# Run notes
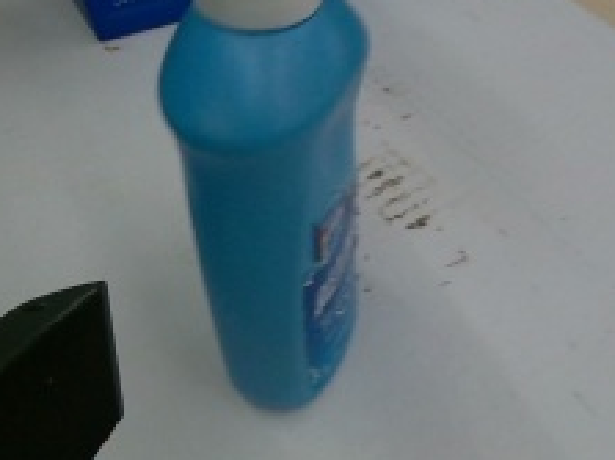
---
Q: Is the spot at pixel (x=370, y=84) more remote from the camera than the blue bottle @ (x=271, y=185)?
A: Yes
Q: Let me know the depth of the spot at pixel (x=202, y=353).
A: About 287 mm
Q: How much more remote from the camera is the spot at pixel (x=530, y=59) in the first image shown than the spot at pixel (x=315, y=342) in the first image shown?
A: About 211 mm
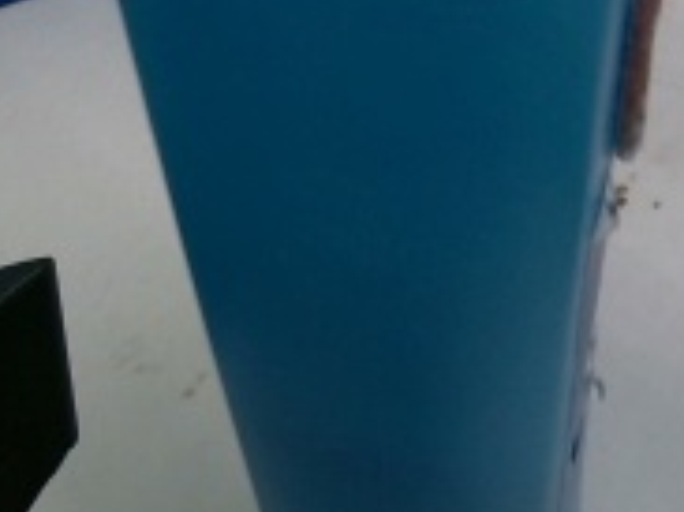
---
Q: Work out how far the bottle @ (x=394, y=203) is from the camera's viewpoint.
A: About 61 mm
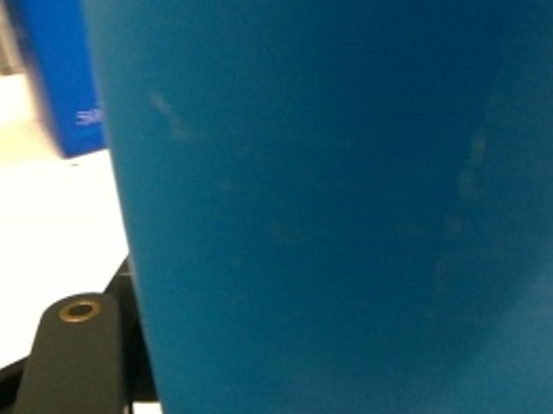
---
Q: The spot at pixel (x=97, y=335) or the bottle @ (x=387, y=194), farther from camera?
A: The spot at pixel (x=97, y=335)
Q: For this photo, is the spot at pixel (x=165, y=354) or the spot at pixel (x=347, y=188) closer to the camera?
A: The spot at pixel (x=347, y=188)
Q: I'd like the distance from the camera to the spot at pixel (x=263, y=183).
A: About 47 mm
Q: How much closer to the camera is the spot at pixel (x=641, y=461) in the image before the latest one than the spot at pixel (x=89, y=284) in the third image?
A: 89 mm
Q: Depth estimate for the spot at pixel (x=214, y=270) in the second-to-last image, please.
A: About 73 mm
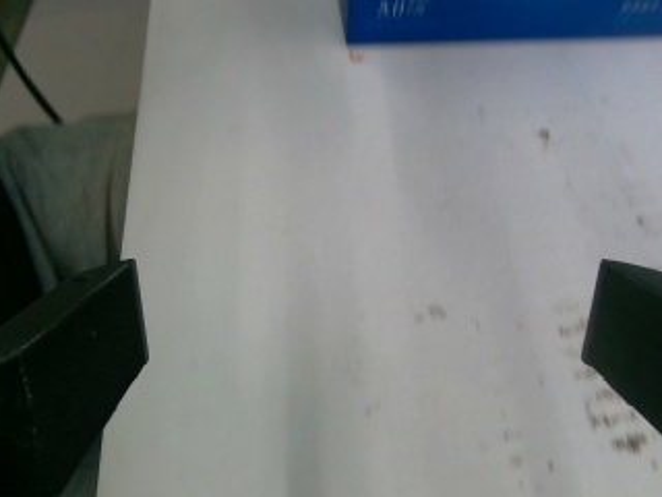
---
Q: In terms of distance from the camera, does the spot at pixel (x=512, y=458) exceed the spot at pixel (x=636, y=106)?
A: No
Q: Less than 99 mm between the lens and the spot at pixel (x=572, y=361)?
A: No
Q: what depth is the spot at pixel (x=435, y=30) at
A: About 309 mm
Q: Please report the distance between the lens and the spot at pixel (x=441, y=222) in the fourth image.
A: About 255 mm
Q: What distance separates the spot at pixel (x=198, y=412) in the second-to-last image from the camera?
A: About 71 mm
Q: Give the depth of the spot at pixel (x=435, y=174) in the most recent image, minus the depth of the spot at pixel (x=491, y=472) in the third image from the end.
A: 186 mm
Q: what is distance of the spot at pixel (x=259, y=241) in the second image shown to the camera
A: About 67 mm
